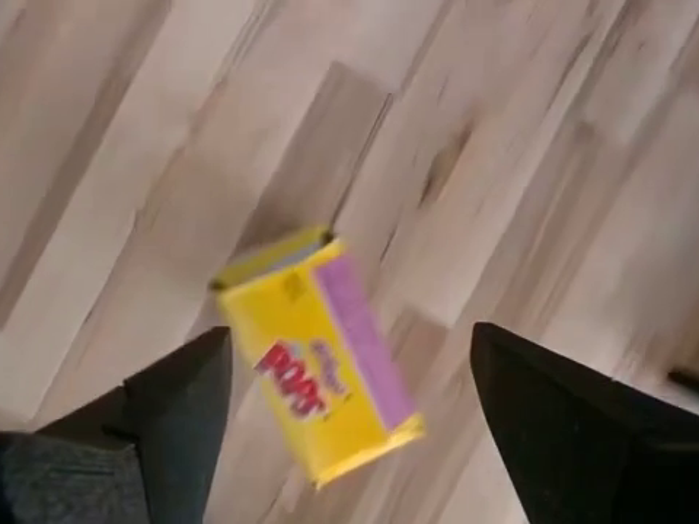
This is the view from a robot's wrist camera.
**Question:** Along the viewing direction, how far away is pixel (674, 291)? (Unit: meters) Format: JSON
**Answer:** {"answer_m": 0.305}

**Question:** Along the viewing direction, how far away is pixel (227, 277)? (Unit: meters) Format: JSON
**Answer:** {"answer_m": 0.145}

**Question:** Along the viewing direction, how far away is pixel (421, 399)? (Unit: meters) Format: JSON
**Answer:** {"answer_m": 0.282}

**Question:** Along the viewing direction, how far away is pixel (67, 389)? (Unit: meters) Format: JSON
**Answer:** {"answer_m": 0.248}

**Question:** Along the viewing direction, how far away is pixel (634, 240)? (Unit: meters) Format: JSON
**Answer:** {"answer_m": 0.299}

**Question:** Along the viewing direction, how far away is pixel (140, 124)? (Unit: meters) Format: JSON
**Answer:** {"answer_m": 0.247}

